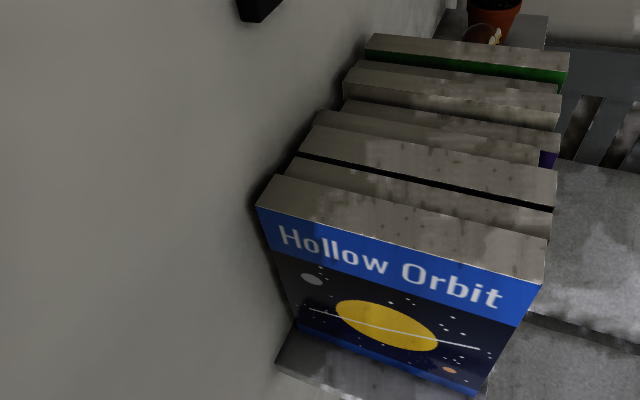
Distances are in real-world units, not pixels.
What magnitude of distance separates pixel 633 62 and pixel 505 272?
95.2cm

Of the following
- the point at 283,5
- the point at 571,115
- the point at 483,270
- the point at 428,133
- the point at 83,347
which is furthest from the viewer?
the point at 571,115

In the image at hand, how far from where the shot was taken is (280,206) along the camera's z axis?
27.4cm

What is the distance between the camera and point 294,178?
0.951 ft

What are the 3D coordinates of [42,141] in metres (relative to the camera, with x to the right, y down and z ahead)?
(-0.099, -0.021, 0.146)

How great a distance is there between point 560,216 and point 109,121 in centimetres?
101.7

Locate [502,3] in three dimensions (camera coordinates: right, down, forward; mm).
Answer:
(313, -337, 699)

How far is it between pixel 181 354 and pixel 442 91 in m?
0.284

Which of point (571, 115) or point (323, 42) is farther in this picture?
point (571, 115)

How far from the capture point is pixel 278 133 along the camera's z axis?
30.9cm

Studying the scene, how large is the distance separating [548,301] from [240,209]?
2.795ft

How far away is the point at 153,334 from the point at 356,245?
0.428 feet

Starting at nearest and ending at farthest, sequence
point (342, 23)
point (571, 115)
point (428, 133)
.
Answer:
point (428, 133), point (342, 23), point (571, 115)

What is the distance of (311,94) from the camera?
1.138 feet

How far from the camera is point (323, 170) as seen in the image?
0.300 metres

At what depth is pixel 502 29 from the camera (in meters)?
0.715

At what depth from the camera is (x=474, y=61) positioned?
0.366m

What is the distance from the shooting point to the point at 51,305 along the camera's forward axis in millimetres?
165

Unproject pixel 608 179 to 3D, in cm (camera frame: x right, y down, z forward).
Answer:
(69.5, -4.9, 98.2)

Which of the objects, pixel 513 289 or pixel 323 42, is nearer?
pixel 513 289

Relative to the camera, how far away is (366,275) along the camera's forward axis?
28.7 centimetres

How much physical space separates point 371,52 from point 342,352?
30.1cm

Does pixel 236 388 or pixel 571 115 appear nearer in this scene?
pixel 236 388
